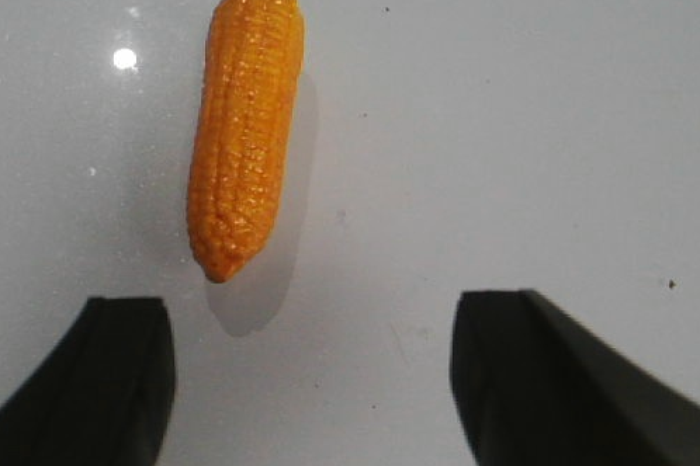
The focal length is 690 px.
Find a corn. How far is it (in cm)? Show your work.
Position in the image: (255, 38)
Endpoints: (197, 128), (288, 140)
Span in pixels = √((288 − 197)² + (140 − 128)²) = 92 px
Physical span ≈ 3.9 cm
Depth = focal length × physical span ÷ span in pixels = 690 × 3.9 ÷ 92 = 29.2 cm
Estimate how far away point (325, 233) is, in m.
0.312
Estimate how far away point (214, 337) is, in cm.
29.0
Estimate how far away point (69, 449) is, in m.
0.077
